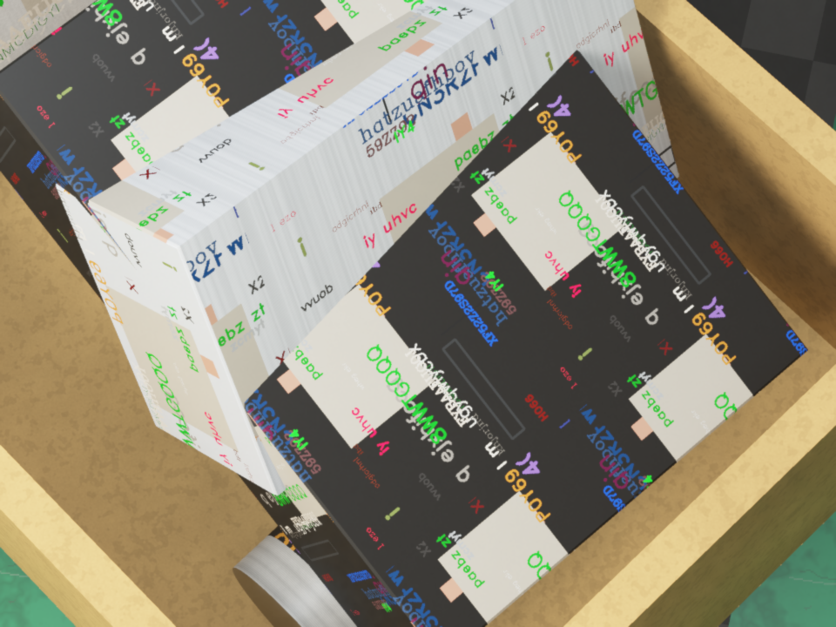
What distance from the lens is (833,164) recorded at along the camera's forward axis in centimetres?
88.5

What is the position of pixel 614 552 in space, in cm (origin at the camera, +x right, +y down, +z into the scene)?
(6.5, 7.9, 96.6)

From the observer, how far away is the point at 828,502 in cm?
94.6

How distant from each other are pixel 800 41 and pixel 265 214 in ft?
0.945

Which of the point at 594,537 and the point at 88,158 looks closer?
the point at 88,158

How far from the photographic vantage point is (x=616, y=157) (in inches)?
34.45

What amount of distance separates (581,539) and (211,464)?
17.4 cm

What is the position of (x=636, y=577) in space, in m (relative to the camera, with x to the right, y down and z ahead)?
(0.063, 0.076, 0.842)

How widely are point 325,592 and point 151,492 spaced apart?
0.101 metres

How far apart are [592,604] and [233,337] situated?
0.129 metres

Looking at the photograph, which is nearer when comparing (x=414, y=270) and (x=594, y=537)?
(x=414, y=270)

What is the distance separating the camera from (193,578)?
38.17 inches

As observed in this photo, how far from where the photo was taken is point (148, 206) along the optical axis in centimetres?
81.9

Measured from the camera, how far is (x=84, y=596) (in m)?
0.847

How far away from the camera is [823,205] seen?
902mm

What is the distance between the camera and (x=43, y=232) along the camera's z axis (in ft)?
3.335

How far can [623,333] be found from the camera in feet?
2.847

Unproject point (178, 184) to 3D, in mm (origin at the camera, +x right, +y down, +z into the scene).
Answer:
(-67, -36, 824)

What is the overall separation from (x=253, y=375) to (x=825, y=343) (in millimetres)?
241

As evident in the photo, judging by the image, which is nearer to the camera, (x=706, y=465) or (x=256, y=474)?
(x=256, y=474)

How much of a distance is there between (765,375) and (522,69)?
0.118m
